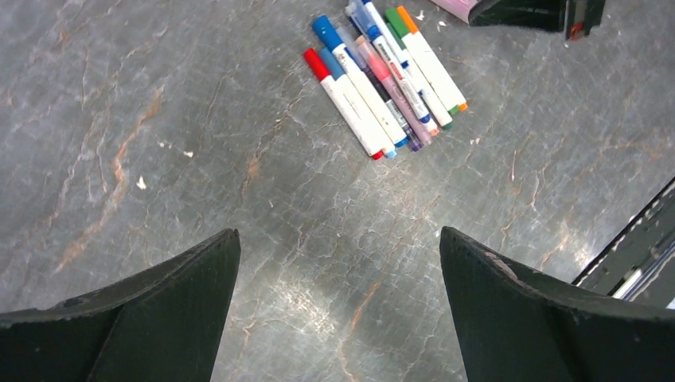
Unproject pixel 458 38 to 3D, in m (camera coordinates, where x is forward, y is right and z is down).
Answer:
(0.363, 0.122, -0.163)

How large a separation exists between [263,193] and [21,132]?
0.656ft

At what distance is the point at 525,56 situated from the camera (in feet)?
1.255

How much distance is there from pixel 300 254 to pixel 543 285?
26.6cm

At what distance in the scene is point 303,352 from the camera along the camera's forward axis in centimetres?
33.6

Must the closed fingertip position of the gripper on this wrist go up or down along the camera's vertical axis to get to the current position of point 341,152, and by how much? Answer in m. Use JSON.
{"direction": "up", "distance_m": 0.057}

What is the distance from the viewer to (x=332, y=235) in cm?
33.9

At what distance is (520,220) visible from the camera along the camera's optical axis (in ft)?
1.267

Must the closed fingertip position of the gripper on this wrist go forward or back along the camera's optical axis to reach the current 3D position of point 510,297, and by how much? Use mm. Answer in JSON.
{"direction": "back", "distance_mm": 64}

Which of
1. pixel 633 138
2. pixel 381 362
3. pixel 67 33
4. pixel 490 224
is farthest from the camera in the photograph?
pixel 633 138

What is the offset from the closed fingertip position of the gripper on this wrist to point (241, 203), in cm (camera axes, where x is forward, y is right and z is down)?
(17.0, -9.2, -0.8)

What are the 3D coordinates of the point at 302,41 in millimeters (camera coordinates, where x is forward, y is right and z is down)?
(327, -38, -143)

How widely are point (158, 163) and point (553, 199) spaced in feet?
1.374

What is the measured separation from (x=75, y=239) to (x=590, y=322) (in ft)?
1.166

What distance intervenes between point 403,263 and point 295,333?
127 millimetres

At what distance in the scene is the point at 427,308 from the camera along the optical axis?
0.364 metres

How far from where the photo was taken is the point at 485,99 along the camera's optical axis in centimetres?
37.3

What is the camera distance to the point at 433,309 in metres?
0.365

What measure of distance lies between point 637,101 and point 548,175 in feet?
0.522

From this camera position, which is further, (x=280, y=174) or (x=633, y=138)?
(x=633, y=138)

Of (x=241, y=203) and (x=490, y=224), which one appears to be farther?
(x=490, y=224)

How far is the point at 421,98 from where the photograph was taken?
356 millimetres

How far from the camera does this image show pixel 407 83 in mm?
326

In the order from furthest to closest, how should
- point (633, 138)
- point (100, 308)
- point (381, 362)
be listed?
point (633, 138) > point (381, 362) > point (100, 308)

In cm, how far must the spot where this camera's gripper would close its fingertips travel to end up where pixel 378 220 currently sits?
20.3

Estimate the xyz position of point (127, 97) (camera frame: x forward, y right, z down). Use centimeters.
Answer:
(29.5, -18.6, -8.2)

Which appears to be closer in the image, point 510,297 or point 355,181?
point 510,297
